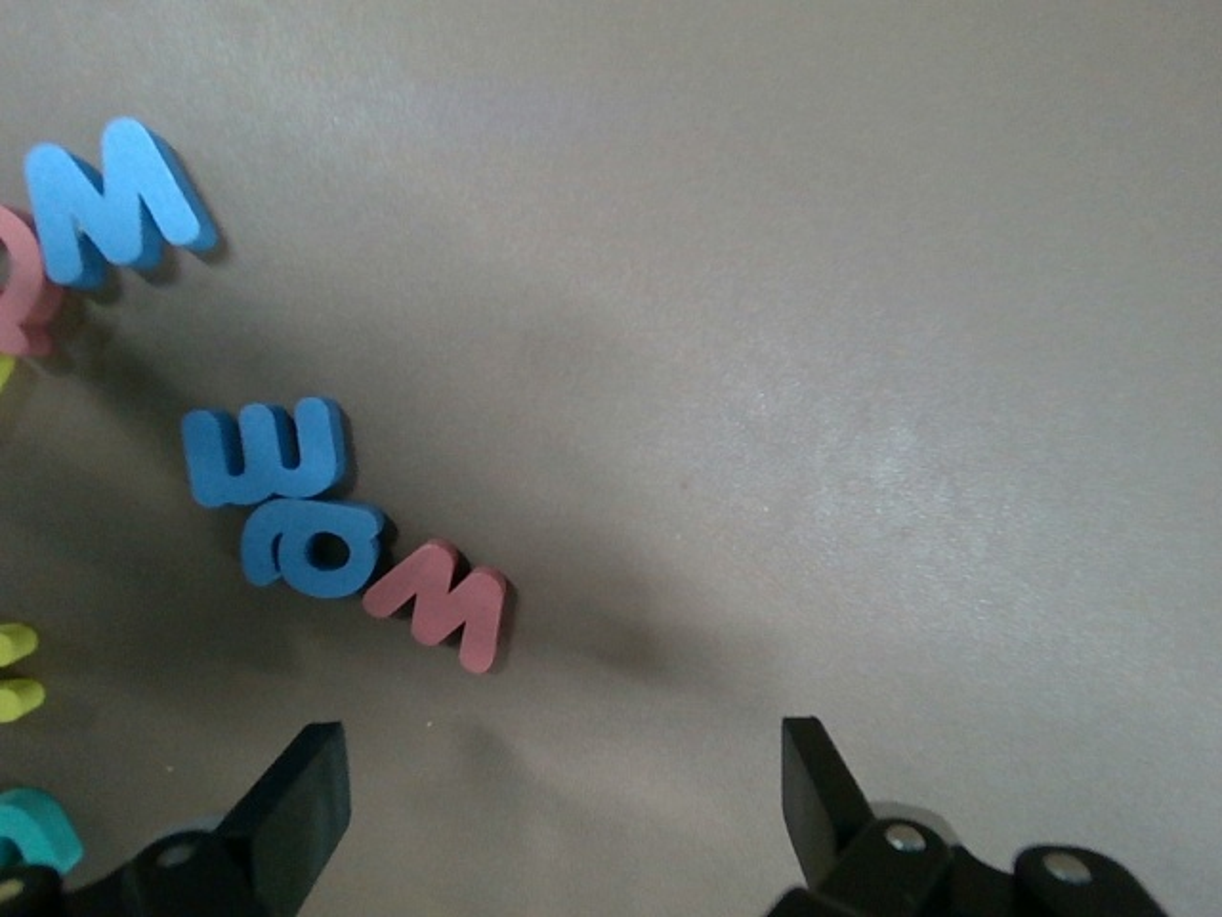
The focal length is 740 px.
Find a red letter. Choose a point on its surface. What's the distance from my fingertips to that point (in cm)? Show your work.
Where the fingertips would meet: at (566, 730), depth: about 16.4 cm
Red letter: at (472, 606), depth: about 18.3 cm
Ahead = object depth - fingertip depth = 18.3 - 16.4 = 1.9 cm
Right of the fingertips: about -2.4 cm
Down from the fingertips: about -2.4 cm
Straight-line distance = sqrt(ahead^2 + right^2 + down^2) = sqrt(1.9^2 + (-2.4)^2 + (-2.4)^2) = 3.9 cm
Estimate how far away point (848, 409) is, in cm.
18.7
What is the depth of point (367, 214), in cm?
18.2
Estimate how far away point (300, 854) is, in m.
0.126
